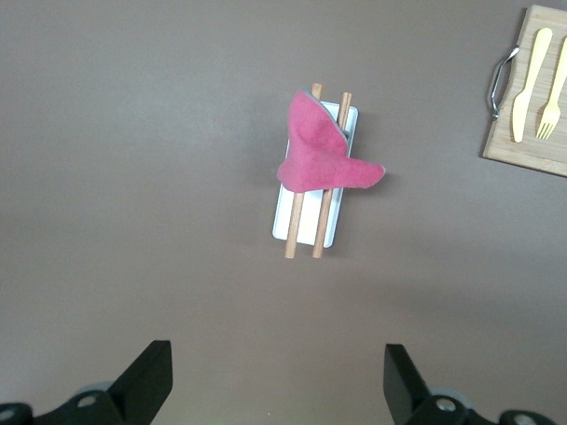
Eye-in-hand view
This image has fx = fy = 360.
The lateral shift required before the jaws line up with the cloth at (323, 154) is 39 millimetres right.
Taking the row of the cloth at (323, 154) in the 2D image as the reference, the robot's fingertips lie below it.
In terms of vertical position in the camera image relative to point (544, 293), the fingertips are further down.
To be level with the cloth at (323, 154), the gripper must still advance 340 millimetres.
